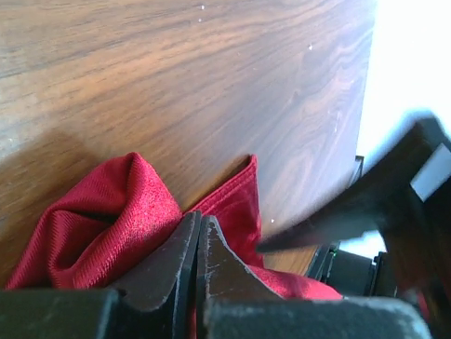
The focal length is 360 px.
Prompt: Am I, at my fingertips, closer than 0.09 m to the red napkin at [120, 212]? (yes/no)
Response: Yes

